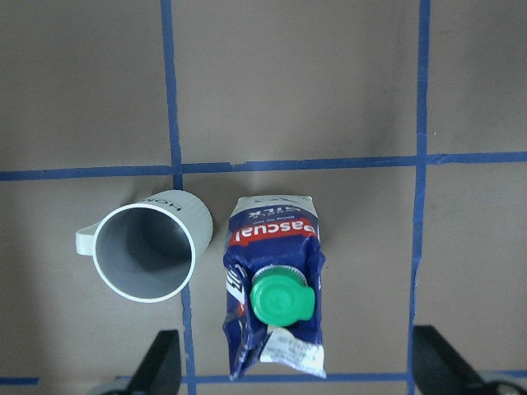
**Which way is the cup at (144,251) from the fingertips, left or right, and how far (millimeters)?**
135 mm to the left

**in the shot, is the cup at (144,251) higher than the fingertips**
yes

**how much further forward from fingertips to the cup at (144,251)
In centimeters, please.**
22.7 cm

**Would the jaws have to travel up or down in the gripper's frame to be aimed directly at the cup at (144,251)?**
down

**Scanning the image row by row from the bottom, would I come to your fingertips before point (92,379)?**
no

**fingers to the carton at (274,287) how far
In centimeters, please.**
7.3 cm

